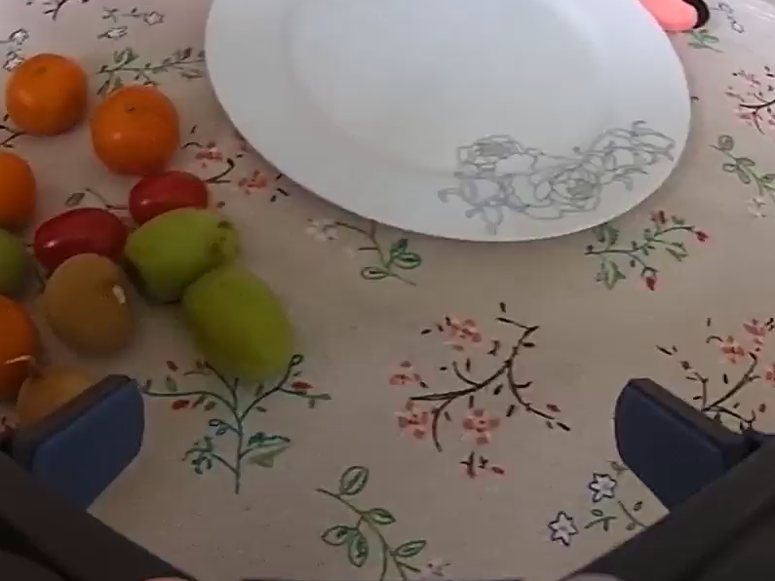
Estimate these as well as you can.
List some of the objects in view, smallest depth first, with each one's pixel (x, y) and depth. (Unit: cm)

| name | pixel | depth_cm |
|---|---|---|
| green fruit | [85, 302] | 20.1 |
| green fruit | [237, 323] | 20.2 |
| green fruit | [171, 251] | 21.2 |
| red tomato | [75, 231] | 21.9 |
| red tomato | [153, 195] | 23.3 |

